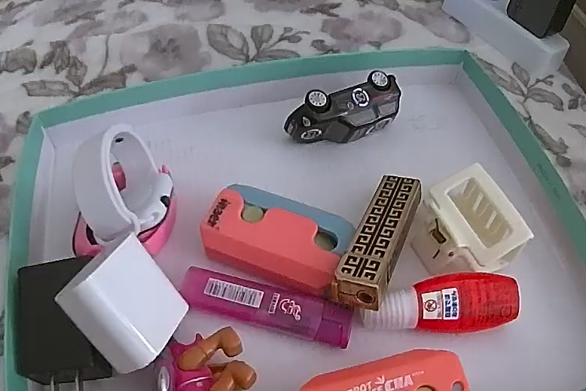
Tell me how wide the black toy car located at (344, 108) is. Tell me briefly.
It measures about 31 mm.
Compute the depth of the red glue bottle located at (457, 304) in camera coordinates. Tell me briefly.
Looks like 197 mm.
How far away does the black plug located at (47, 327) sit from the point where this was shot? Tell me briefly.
Its depth is about 182 mm.
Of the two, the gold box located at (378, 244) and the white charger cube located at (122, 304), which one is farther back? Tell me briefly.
The gold box, by depth.
